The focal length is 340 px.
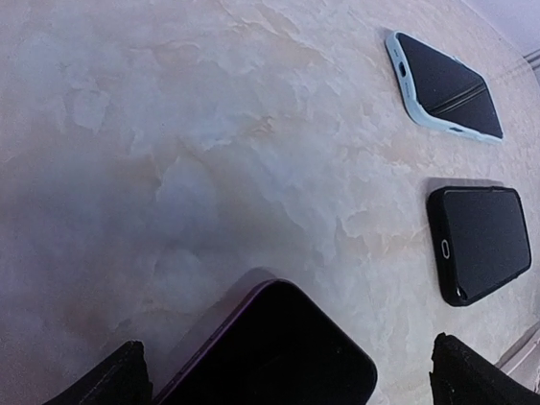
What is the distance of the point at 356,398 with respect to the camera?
12.8cm

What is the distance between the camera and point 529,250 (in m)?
0.244

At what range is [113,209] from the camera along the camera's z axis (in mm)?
109

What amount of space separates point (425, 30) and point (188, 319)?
0.996ft

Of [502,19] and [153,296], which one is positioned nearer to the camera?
[153,296]

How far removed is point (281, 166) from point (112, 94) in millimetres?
77

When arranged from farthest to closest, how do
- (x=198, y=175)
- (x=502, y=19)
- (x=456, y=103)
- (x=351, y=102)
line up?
(x=502, y=19) > (x=456, y=103) > (x=351, y=102) > (x=198, y=175)

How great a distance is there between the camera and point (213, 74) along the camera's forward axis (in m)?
0.141

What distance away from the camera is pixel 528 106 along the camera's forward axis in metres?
0.410

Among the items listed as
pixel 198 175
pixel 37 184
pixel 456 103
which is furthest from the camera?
pixel 456 103

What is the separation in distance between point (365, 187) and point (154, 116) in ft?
0.354

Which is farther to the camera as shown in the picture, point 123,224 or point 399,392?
point 399,392

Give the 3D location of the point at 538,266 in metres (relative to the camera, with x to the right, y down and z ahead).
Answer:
(0.289, 0.072, 0.281)

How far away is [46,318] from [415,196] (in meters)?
0.193

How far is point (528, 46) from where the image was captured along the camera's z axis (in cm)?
52.7

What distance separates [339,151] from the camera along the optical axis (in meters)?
0.166

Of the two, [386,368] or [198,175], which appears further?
[386,368]

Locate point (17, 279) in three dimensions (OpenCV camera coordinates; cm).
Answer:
(-8.2, 2.6, 8.8)

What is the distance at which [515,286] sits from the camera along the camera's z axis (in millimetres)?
240

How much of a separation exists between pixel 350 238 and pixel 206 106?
0.089 metres

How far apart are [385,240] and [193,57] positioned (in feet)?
0.423

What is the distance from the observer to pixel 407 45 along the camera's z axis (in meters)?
0.208

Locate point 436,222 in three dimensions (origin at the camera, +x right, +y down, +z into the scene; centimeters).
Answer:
(9.9, 1.2, 18.5)
